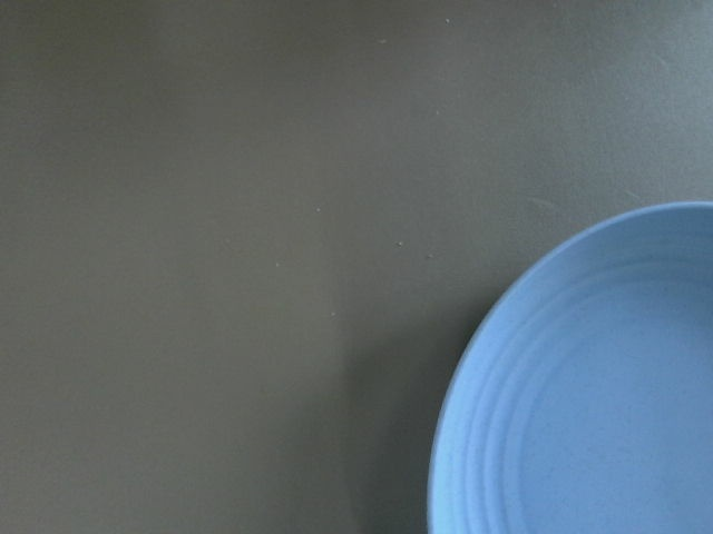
The surface at column 35, row 342 appears at a camera distance of 20.4 cm.
The scene depth at the surface at column 64, row 457 is 20.2 cm.
Looking through the camera, the surface at column 201, row 175 is about 21.6 cm away.
Looking through the camera, the surface at column 299, row 227 is about 21.8 cm away.
Looking through the camera, the surface at column 487, row 160 is about 22.9 cm away.
From the lens, the surface at column 685, row 279 is about 22.5 cm away.
